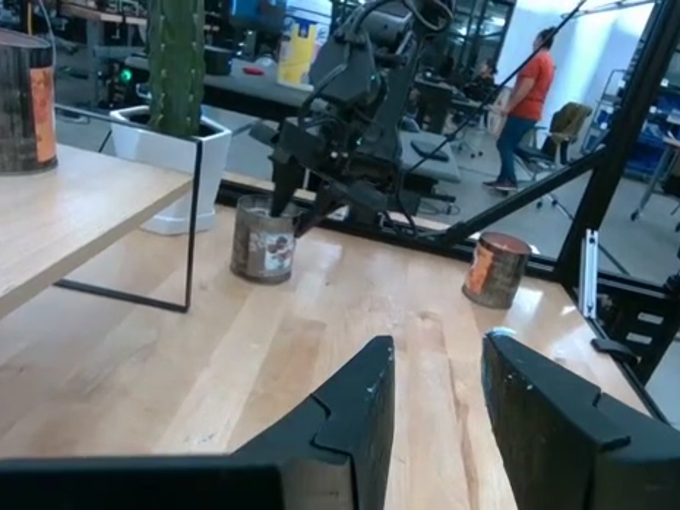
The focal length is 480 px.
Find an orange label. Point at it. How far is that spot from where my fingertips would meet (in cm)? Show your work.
Where the fingertips would meet: pixel (435, 350), depth ≈ 11.0 cm
Orange label: pixel (41, 73), depth ≈ 32.9 cm
Ahead = object depth - fingertip depth = 32.9 - 11.0 = 21.9 cm
Right of the fingertips ≈ -25.5 cm
Down from the fingertips ≈ -15.5 cm
Straight-line distance = √(ahead² + right² + down²) = √(21.9² + (-25.5)² + (-15.5)²) = 37.0 cm
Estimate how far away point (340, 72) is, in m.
0.468
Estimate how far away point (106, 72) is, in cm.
367.0
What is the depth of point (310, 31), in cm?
115.2
